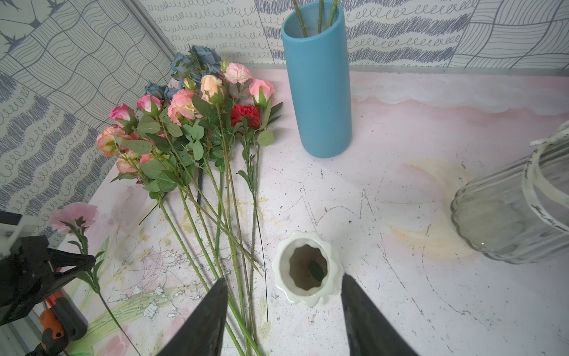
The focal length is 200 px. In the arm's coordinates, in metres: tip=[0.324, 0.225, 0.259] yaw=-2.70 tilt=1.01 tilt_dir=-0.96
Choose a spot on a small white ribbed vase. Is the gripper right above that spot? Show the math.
Small white ribbed vase: pixel (307, 297)
Spot straight below the gripper: (304, 291)
Gap right in the picture ~ 0.002 m
Gap up in the picture ~ -0.004 m
Picture right, in the arm's axes = (cos(yaw), sin(yaw)) = (cos(-2.70), sin(-2.70)) = (-0.904, -0.427)
Picture up, in the arm's axes = (-sin(yaw), cos(yaw)) = (0.427, -0.904)
Move = gap right * picture right + gap up * picture up = 0.002 * (-0.904, -0.427) + (-0.004) * (0.427, -0.904) = (-0.004, 0.003) m
Target = tip + move = (0.324, 0.225) + (-0.004, 0.003) = (0.320, 0.228) m
Distance to move = sqrt((-0.004)**2 + 0.003**2) = 0.005 m
Lined up (within 0.02 m)? 0.005 < 0.02, so yes
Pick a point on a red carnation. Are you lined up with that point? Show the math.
Red carnation: pixel (245, 113)
Spot straight below the gripper: (304, 291)
Gap right in the picture ~ -0.129 m
Gap up in the picture ~ 0.310 m
Picture right, in the arm's axes = (cos(yaw), sin(yaw)) = (cos(-2.70), sin(-2.70)) = (-0.904, -0.427)
Picture up, in the arm's axes = (-sin(yaw), cos(yaw)) = (0.427, -0.904)
Move = gap right * picture right + gap up * picture up = -0.129 * (-0.904, -0.427) + 0.310 * (0.427, -0.904) = (0.249, -0.225) m
Target = tip + move = (0.324, 0.225) + (0.249, -0.225) = (0.573, 0.000) m
Distance to move = sqrt(0.249**2 + (-0.225)**2) = 0.336 m
Lined up (within 0.02 m)? 0.336 >= 0.02, so no
